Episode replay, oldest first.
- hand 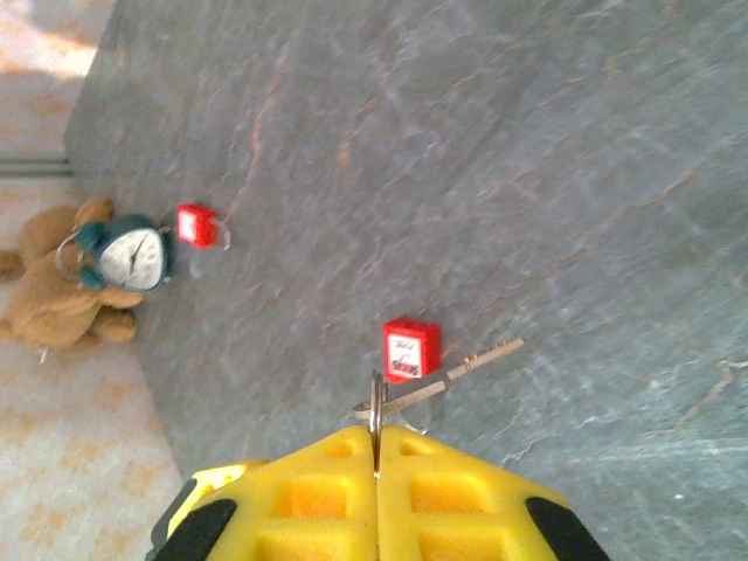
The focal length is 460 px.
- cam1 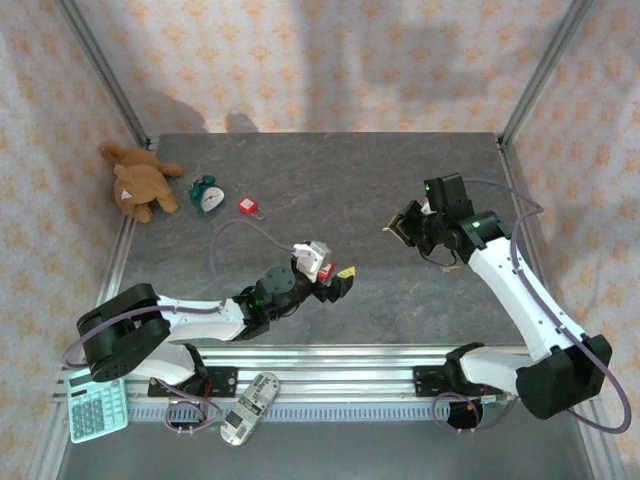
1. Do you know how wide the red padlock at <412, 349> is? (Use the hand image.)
Approx. 42 mm
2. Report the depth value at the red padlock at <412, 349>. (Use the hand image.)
Approx. 323 mm
